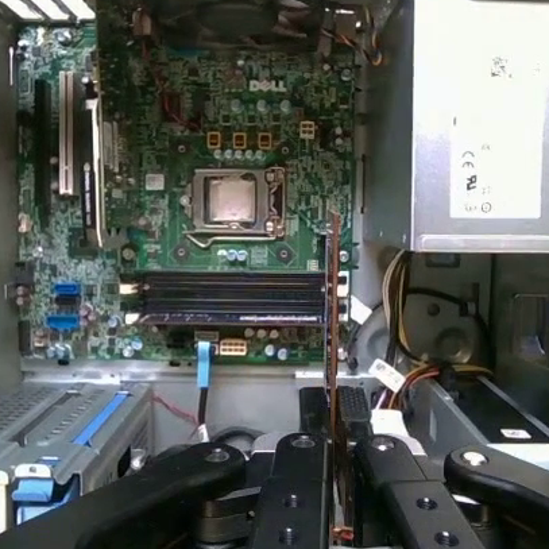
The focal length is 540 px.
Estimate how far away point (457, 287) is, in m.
0.41
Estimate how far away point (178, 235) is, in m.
0.39
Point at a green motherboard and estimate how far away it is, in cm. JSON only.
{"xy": [216, 134], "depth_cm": 38.1}
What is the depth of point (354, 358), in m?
0.40
